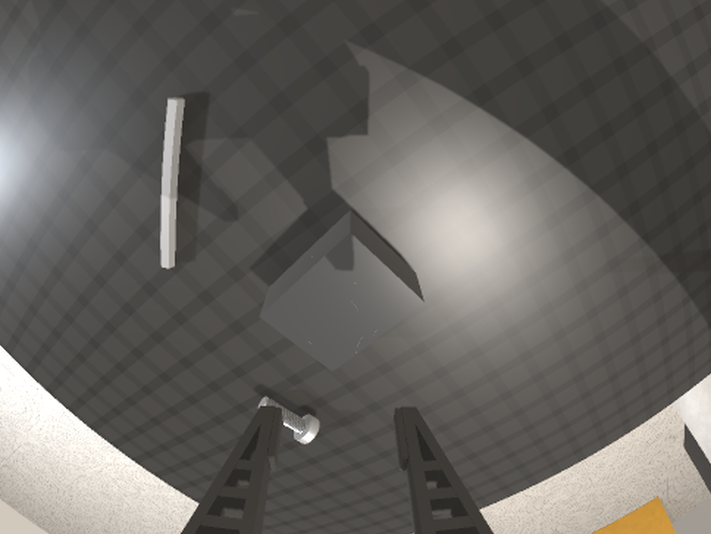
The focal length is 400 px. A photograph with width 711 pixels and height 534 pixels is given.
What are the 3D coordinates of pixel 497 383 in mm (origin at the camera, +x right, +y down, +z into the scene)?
(73, 59, 188)

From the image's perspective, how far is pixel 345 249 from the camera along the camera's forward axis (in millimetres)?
129

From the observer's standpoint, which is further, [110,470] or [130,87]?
[110,470]

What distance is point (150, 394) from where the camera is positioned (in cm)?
19.3

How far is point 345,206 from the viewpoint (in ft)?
0.473

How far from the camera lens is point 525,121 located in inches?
5.06

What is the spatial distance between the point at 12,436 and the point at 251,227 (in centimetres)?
270.6

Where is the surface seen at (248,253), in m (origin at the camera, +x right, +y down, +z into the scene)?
(-0.042, -0.005, 0.153)

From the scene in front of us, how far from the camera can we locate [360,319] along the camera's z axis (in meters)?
0.142

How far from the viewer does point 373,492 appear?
235 mm

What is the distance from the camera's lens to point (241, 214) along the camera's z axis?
14.5 centimetres

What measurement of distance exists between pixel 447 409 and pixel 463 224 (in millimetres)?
103

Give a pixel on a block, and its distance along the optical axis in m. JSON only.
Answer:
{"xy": [341, 293], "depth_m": 0.136}

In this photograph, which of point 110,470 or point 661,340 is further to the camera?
point 110,470

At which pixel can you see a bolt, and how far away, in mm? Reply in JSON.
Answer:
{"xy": [300, 425], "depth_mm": 186}

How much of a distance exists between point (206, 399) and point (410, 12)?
7.86 inches

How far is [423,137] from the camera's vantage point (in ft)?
0.434

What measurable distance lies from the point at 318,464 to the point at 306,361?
0.280 feet
